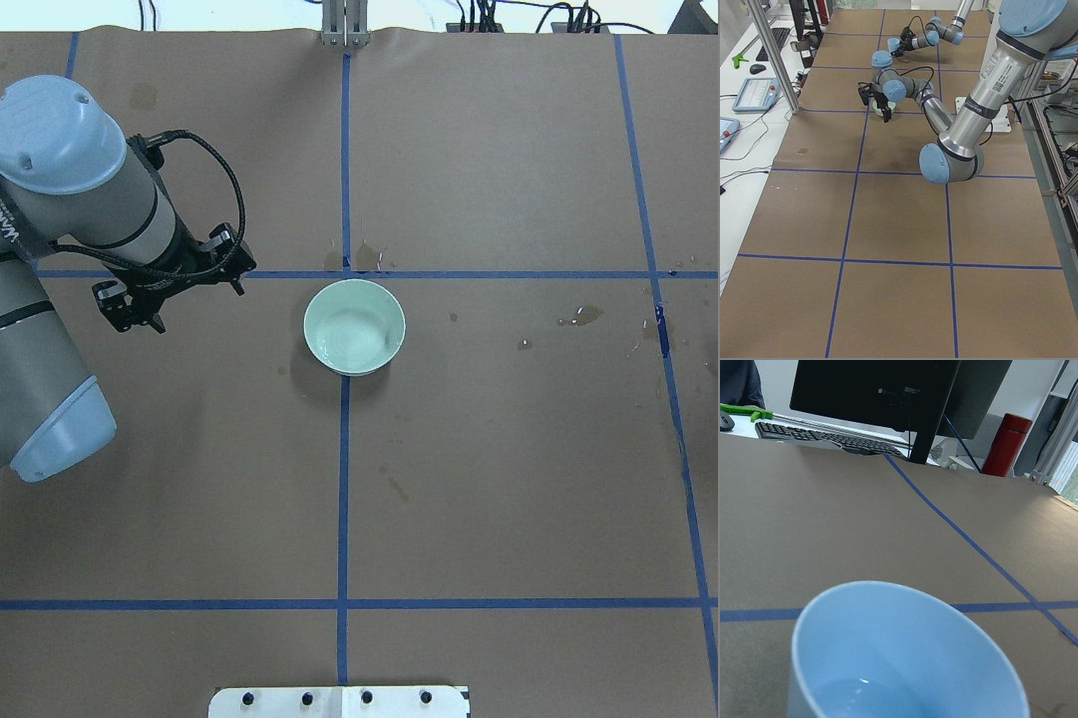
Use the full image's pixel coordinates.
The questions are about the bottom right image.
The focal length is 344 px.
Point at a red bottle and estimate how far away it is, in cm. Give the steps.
Location: (998, 444)
Edge pixels: (993, 440), (1018, 452)
Apparent size = sqrt((1018 - 993)**2 + (452 - 440)**2) = 28 px
True size ~ 6.3 cm
Depth = focal length * true size / apparent size = 344 * 6.3 / 28 = 77.4 cm
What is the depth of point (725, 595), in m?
0.235
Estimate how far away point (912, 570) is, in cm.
32.2
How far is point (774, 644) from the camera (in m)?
0.209
